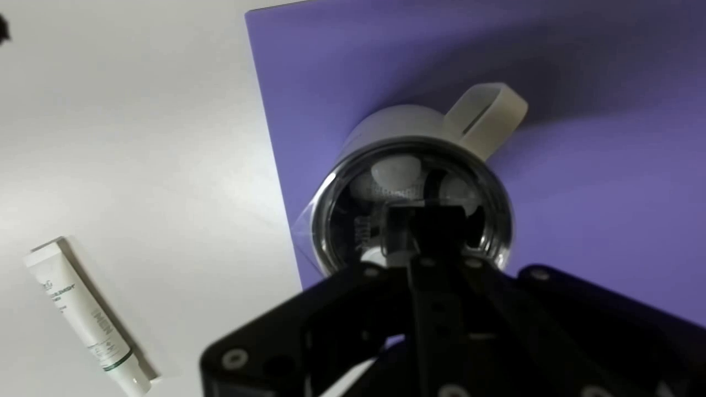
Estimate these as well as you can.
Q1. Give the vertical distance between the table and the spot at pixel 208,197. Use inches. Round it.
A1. 0 inches.

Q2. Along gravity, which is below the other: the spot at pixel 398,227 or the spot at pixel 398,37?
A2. The spot at pixel 398,37.

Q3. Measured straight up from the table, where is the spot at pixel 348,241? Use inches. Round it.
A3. 4 inches.

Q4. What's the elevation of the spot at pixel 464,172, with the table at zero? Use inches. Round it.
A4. 4 inches.

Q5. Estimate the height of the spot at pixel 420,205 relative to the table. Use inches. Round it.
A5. 4 inches.

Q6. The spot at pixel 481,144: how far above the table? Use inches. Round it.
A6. 3 inches.

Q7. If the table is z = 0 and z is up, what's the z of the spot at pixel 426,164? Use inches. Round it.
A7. 4 inches.

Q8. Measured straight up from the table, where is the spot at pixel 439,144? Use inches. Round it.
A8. 4 inches.

